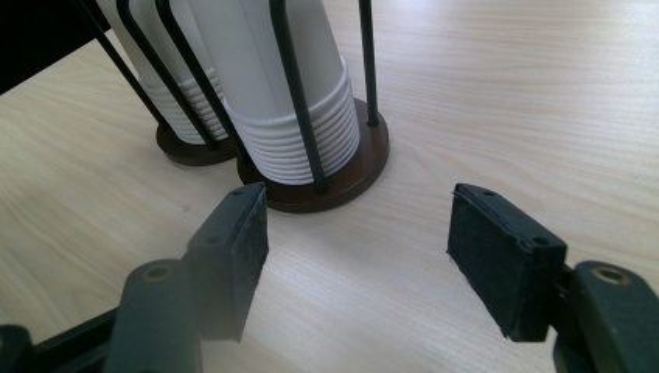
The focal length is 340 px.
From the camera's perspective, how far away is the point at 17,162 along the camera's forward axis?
0.326 metres

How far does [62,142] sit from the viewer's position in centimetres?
33.2

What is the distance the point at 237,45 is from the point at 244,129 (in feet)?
0.174

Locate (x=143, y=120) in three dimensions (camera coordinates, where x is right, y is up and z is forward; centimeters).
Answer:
(-17.9, 6.4, 32.5)

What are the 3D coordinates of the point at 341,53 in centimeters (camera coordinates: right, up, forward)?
(1.2, 12.9, 32.9)

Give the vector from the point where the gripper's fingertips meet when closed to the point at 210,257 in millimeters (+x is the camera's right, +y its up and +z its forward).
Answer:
(-33, -8, -43)

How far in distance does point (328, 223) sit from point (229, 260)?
137 mm

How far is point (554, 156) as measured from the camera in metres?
0.204

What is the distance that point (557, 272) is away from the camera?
2.71 inches

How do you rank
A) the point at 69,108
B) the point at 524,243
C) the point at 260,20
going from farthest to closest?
the point at 69,108
the point at 260,20
the point at 524,243

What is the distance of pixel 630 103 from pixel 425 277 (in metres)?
0.183

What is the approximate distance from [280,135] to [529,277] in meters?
0.141

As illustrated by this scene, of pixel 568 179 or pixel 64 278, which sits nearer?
pixel 568 179

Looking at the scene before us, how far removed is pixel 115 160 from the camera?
0.293 m

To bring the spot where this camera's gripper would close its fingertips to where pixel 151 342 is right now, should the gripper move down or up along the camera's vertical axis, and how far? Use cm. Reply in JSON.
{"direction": "down", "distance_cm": 1.7}

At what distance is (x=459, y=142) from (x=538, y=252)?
0.561ft

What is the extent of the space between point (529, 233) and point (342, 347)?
116mm

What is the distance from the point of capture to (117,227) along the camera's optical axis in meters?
0.241

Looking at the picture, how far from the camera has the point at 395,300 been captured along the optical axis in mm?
168

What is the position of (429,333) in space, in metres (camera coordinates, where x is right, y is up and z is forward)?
(0.047, -0.068, 0.156)

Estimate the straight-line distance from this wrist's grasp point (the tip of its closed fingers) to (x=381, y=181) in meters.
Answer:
0.110

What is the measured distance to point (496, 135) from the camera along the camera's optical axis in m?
0.223

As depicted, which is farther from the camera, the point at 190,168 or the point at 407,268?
the point at 190,168

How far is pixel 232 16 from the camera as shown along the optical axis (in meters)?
0.142

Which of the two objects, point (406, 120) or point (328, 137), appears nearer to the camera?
point (328, 137)

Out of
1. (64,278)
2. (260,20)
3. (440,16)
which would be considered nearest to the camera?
(260,20)

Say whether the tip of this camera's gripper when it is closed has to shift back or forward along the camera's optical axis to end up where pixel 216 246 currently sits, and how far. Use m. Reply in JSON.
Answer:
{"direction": "back", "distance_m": 0.042}
